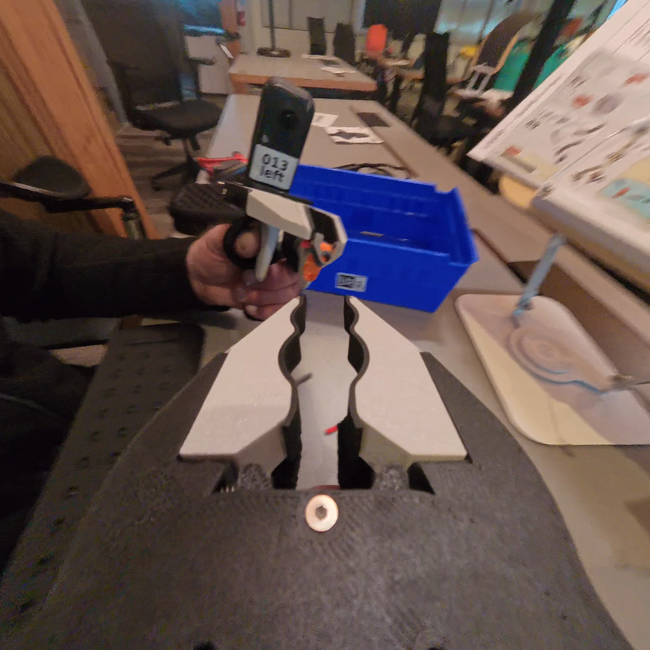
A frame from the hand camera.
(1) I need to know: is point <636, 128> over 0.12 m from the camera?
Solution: Yes
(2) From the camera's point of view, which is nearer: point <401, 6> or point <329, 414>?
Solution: Point <329, 414>
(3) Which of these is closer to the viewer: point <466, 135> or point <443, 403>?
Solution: Point <443, 403>
